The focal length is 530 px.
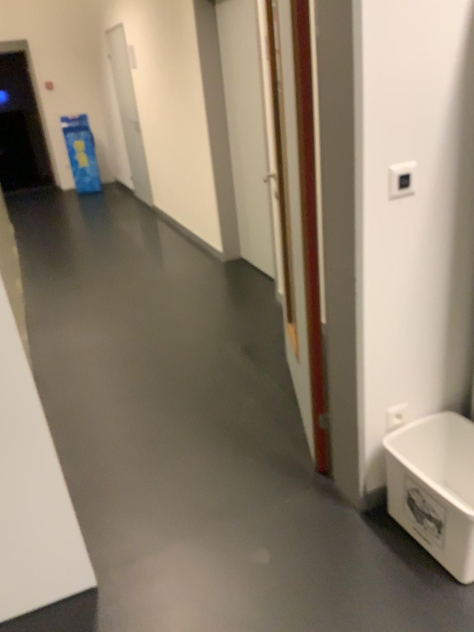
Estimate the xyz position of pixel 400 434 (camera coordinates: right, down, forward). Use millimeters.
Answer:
(572, 437, 1860)

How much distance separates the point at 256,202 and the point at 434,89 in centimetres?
257

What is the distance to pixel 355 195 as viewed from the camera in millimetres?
1435

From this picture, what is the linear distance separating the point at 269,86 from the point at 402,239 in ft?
2.40

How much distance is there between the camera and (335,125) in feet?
4.67

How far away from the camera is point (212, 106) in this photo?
4023 mm

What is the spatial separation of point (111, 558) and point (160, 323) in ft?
5.98

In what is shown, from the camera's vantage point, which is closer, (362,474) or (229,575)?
(229,575)

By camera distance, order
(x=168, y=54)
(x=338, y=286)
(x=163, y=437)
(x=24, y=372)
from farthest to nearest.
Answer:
(x=168, y=54) > (x=163, y=437) > (x=338, y=286) > (x=24, y=372)

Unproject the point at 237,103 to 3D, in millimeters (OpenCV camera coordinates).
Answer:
(8, -1467, 3809)

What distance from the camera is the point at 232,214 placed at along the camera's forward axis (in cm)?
435

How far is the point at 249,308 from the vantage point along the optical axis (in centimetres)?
355

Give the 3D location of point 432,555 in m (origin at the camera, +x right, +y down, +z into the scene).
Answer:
(0.61, 0.76, 1.65)

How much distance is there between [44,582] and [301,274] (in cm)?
129

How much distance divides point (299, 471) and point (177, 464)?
1.64 ft

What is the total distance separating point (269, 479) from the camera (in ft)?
6.83

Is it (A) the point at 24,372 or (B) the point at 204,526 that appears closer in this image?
(A) the point at 24,372

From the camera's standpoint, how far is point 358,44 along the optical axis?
131 centimetres

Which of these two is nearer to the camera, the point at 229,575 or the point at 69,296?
the point at 229,575

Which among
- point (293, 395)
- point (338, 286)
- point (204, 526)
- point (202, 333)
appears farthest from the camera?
point (202, 333)

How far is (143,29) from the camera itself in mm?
4965

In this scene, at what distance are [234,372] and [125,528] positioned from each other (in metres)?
1.09

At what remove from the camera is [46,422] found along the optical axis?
8.36 ft
